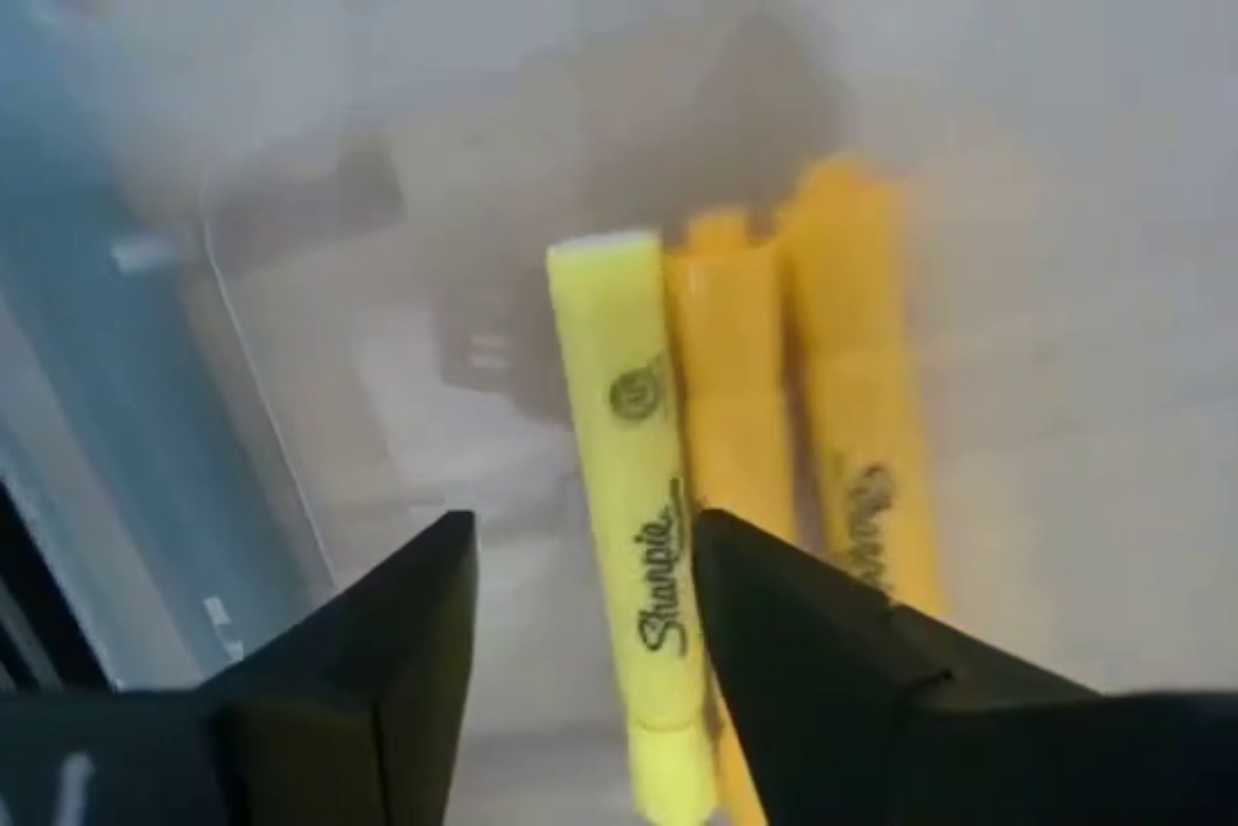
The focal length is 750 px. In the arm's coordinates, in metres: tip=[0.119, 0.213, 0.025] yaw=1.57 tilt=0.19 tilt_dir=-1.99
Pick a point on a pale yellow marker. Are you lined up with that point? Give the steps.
Pale yellow marker: pixel (622, 517)
Going straight down, the gripper lands at: (603, 500)
Error right in the image ≈ 0.004 m
Error up in the image ≈ -0.003 m
Image right, in the arm's axes = (cos(yaw), sin(yaw)) = (cos(1.57), sin(1.57)) = (0.001, 1.000)
Image up, in the arm's axes = (-sin(yaw), cos(yaw)) = (-1.000, 0.001)
Move = error right · image right + error up · image up = 0.004 · (0.001, 1.000) + (-0.003) · (-1.000, 0.001) = (0.003, 0.004) m
New position = tip + move = (0.119, 0.213) + (0.003, 0.004) = (0.122, 0.217) m
Length of the move = √(0.003² + 0.004²) = 0.005 m
Lined up (within 0.02 m)? 0.005 < 0.02, so yes
